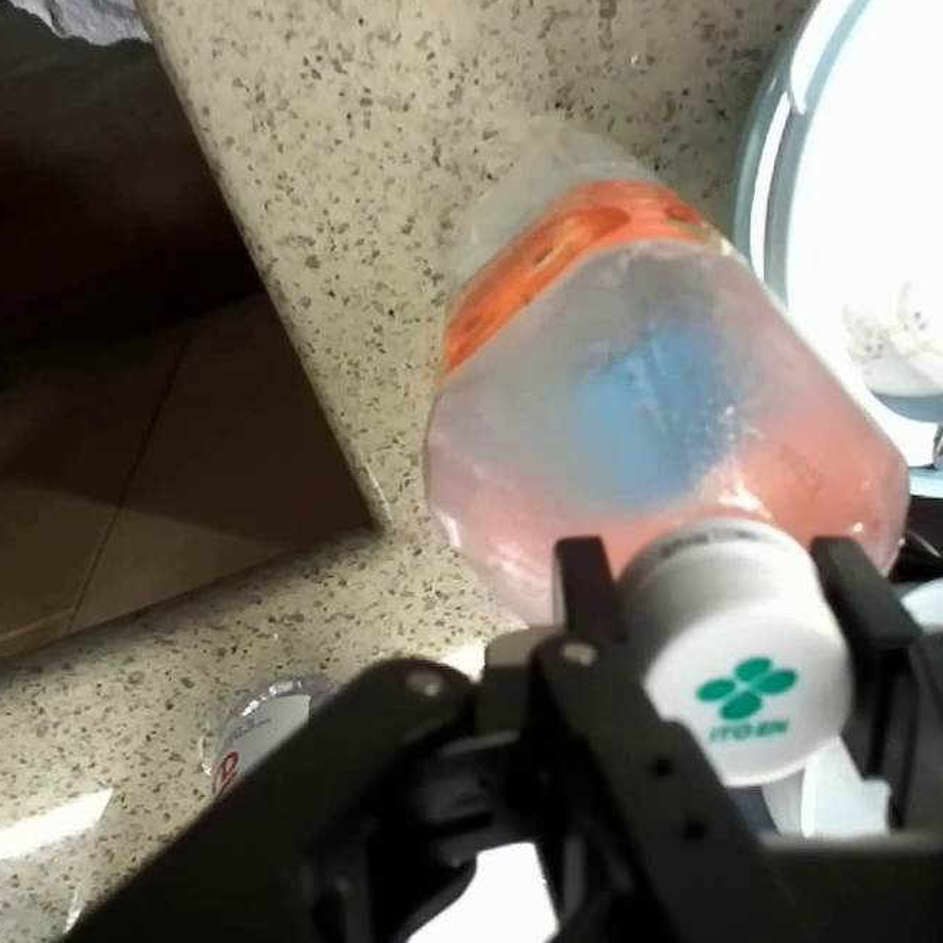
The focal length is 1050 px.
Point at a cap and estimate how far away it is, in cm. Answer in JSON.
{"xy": [733, 626], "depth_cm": 13.5}
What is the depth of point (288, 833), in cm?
9.4
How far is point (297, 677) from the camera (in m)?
0.493
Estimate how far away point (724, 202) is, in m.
0.436
